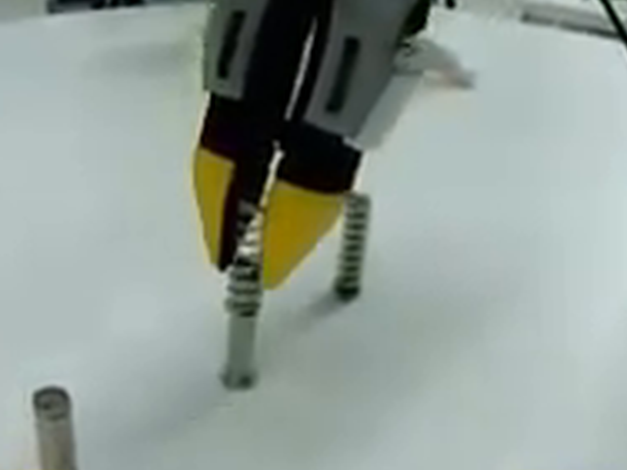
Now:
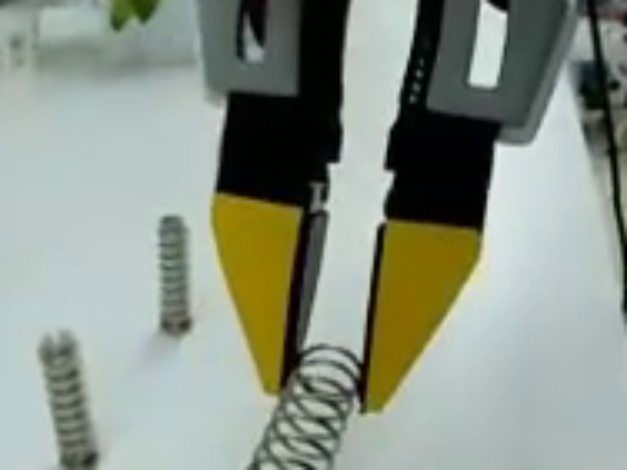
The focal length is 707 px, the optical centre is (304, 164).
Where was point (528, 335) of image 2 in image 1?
out of view
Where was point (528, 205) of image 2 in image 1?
out of view
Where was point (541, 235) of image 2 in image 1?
out of view
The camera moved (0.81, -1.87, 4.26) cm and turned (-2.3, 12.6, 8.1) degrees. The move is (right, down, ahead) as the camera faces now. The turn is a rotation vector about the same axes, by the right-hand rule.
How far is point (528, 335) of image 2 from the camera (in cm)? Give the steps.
In image 1: out of view, so can't triangulate
Estimated depth ≈ 33.6 cm
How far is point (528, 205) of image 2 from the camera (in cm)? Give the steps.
In image 1: out of view, so can't triangulate
Estimated depth ≈ 49.2 cm
